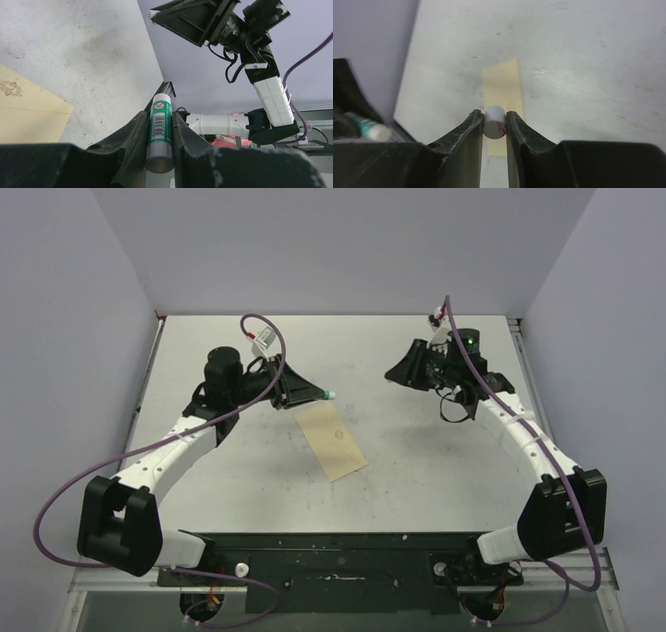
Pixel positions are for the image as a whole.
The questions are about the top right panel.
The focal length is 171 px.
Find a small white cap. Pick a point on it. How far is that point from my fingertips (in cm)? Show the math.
Where the fingertips would meet: pixel (494, 114), depth ≈ 14.9 cm
Small white cap: pixel (494, 122), depth ≈ 13.1 cm
Forward = object depth − fingertip depth = 13.1 − 14.9 = -1.8 cm
Right of the fingertips ≈ 0.1 cm
Down from the fingertips ≈ 0.4 cm
Distance = √(forward² + right² + down²) = √((-1.8)² + 0.1² + 0.4²) = 1.8 cm
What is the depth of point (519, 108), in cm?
38.2
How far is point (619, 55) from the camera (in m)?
0.278
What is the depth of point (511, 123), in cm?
11.1
